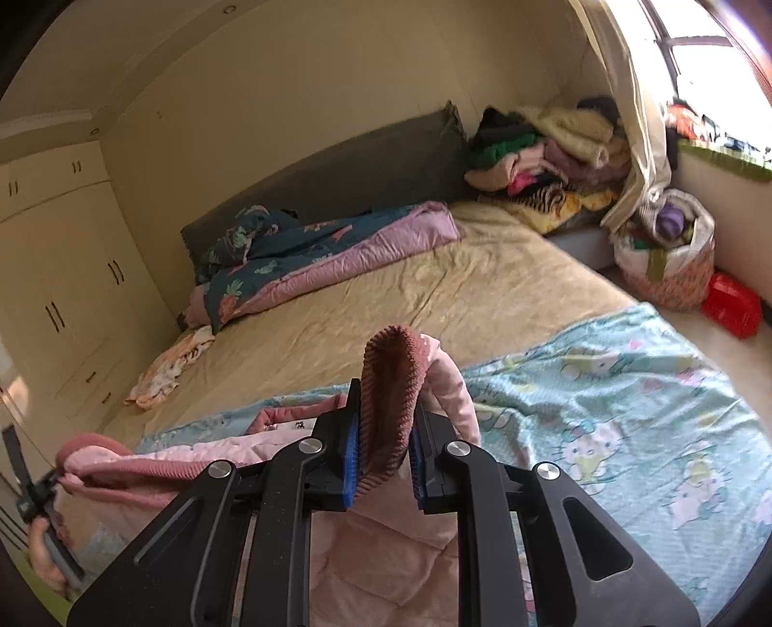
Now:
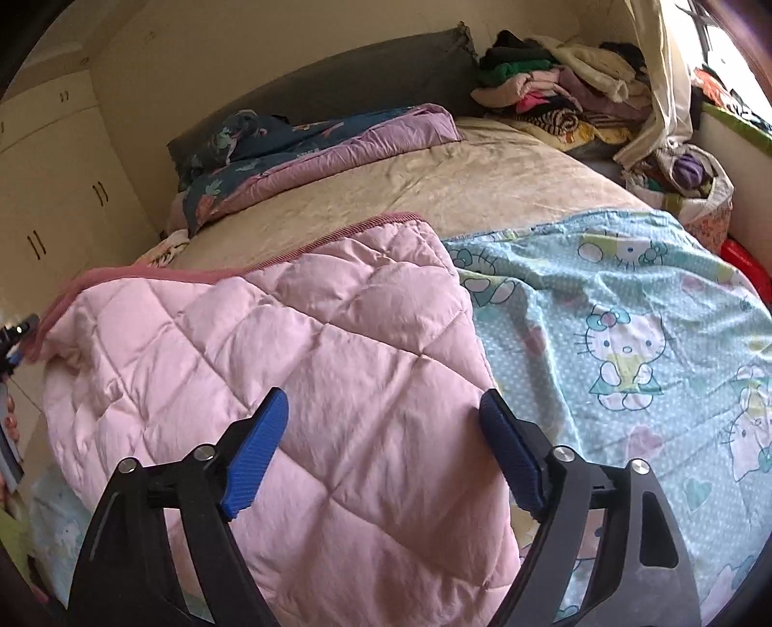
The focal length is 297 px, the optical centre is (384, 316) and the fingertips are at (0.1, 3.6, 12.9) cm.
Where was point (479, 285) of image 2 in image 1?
[485, 416]
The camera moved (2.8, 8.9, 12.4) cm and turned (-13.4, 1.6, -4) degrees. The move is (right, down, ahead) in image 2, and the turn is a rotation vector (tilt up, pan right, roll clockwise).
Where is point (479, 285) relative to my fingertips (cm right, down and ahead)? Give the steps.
In image 1: (485, 416)
Lens distortion: too large to triangulate
Depth by eye ≈ 29.1 cm
Right of the camera ≈ 9.7 cm
Down from the camera ≈ -3.1 cm
From the fingertips = (right, down, depth) - fingertips = (9.7, -3.1, 29.1) - (0.1, 3.6, 12.9) = (9.6, -6.7, 16.2) cm
Between the fingers? no
